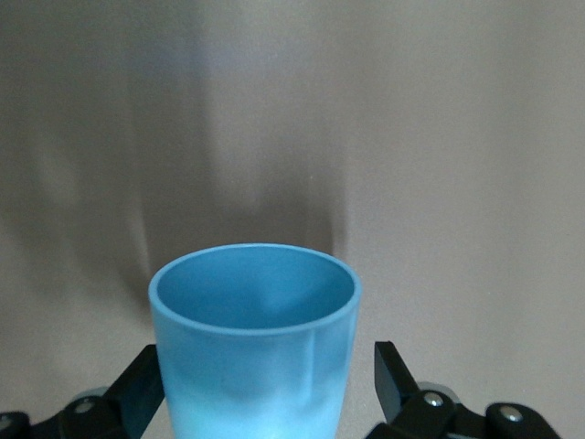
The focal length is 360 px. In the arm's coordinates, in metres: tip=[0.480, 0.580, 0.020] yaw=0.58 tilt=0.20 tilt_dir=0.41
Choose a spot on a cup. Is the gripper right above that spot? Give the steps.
Cup: pixel (257, 367)
Where the gripper would land: (271, 349)
Offset right in the picture ≈ -0.010 m
Offset up in the picture ≈ 0.025 m (measured parallel to the ground, though from here the point appears below the landing spot)
Picture right, in the arm's axes = (cos(yaw), sin(yaw)) = (cos(0.58), sin(0.58)) = (0.836, 0.548)
Picture up, in the arm's axes = (-sin(yaw), cos(yaw)) = (-0.548, 0.836)
Move = offset right * picture right + offset up * picture up = -0.010 * (0.836, 0.548) + 0.025 * (-0.548, 0.836) = (-0.022, 0.015) m
New position = tip + move = (0.480, 0.580) + (-0.022, 0.015) = (0.458, 0.595) m
Length of the move = sqrt((-0.022)^2 + 0.015^2) = 0.027 m
Lined up (within 0.02 m)? 0.027 >= 0.02, so no
